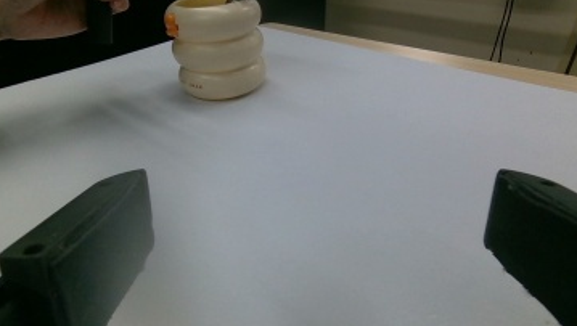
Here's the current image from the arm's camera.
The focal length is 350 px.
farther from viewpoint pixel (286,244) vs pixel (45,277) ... pixel (286,244)
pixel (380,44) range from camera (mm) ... 575
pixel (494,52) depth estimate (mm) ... 1334
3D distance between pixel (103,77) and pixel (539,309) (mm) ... 527
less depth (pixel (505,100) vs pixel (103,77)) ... pixel (505,100)
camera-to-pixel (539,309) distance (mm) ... 168
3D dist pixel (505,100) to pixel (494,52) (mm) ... 1205
